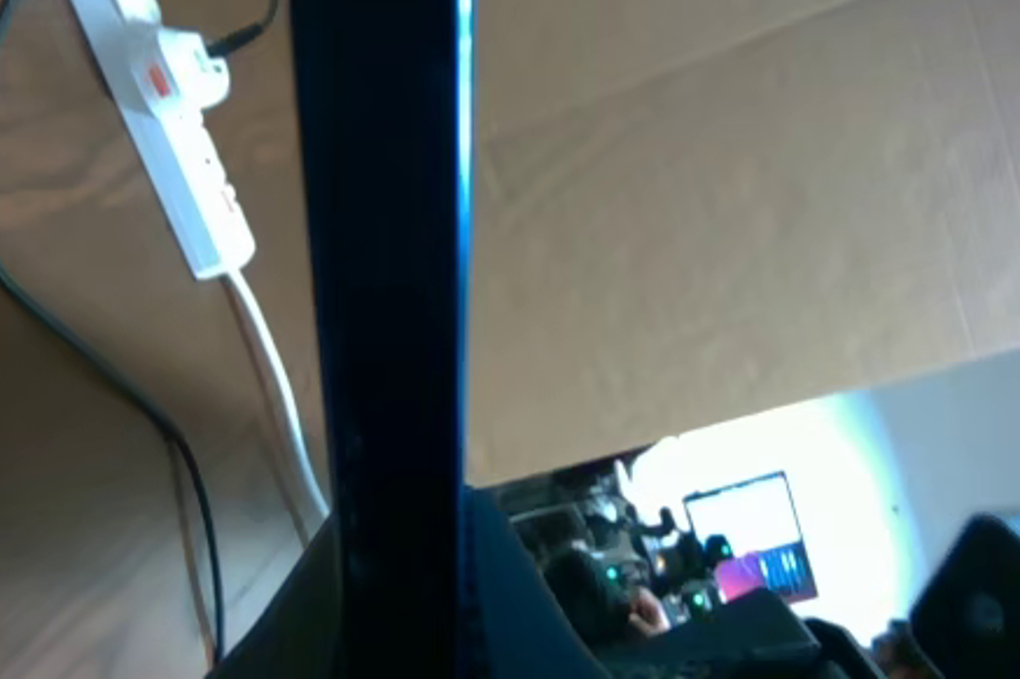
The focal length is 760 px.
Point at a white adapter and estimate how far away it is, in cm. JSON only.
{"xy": [166, 75], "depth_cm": 44.4}
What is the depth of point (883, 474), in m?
3.16
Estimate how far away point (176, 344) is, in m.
0.45
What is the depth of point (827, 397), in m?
0.88
